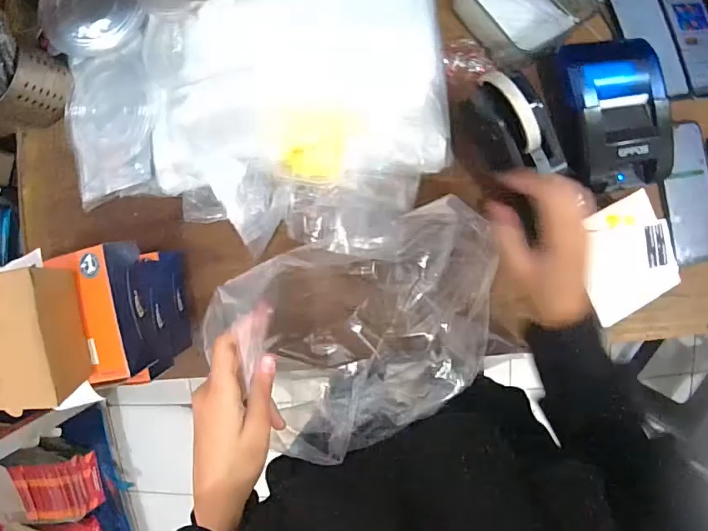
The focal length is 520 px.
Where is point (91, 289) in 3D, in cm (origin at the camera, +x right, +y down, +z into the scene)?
(-21.0, 1.4, 37.5)

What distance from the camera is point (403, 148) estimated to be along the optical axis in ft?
1.66

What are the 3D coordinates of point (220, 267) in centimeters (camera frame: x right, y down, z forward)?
(-13.9, 0.1, 52.8)

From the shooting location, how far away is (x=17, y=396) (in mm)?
310

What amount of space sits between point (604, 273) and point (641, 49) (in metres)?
0.24

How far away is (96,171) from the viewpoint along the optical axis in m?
0.54

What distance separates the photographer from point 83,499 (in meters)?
1.18

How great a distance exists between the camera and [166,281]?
496 mm

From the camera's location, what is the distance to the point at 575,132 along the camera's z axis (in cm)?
46.2

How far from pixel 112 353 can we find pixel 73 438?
45.11 inches

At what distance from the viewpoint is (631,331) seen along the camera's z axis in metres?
0.53

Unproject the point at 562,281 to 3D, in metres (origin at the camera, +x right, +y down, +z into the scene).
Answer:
(0.155, 0.009, 0.361)

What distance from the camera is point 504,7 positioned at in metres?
0.50

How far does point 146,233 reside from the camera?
549 mm

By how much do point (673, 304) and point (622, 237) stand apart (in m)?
0.15
